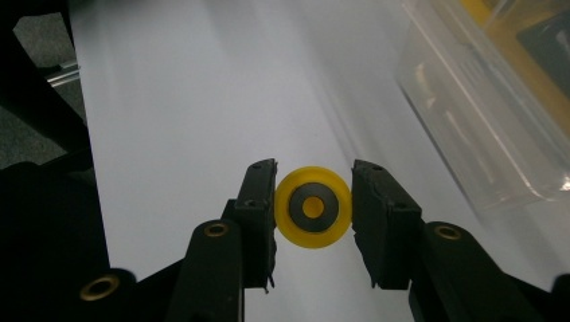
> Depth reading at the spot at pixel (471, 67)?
about 12.5 cm
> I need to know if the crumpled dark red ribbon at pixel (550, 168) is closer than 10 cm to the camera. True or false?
I'd need a view that shows the crumpled dark red ribbon, and this one doesn't.
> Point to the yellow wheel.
(312, 207)
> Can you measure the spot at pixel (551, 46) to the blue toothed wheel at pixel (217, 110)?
I can't answer that: there isn't a blue toothed wheel in the photo.
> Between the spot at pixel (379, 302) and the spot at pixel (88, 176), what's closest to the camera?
the spot at pixel (379, 302)
